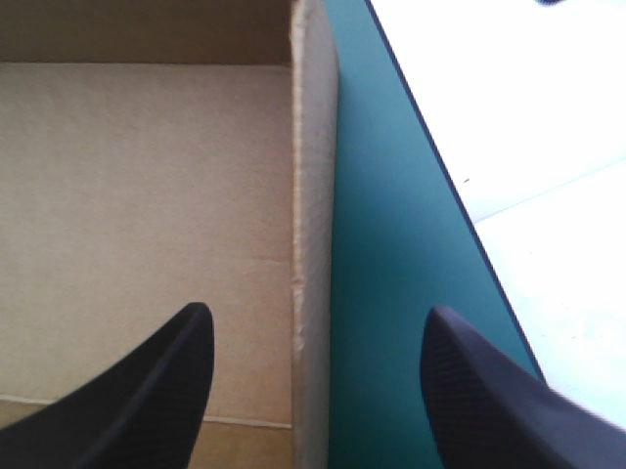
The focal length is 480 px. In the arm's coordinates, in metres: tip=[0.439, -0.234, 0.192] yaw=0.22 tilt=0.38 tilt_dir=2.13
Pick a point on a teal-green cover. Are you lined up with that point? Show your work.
Teal-green cover: at (391, 245)
Spot straight below the gripper: (344, 277)
Offset right in the image: about 0.022 m
Offset up in the image: about 0.017 m
Image right, in the arm's axes = (cos(yaw), sin(yaw)) = (cos(0.22), sin(0.22)) = (0.976, 0.218)
Image up, in the arm's axes = (-sin(yaw), cos(yaw)) = (-0.218, 0.976)
Move = offset right * image right + offset up * image up = 0.022 * (0.976, 0.218) + 0.017 * (-0.218, 0.976) = (0.018, 0.021) m
Goal = tip + move = (0.439, -0.234) + (0.018, 0.021) = (0.457, -0.213) m
Distance to move = sqrt(0.018^2 + 0.021^2) = 0.028 m
Lined up (within 0.02 m)? 0.028 >= 0.02, so no
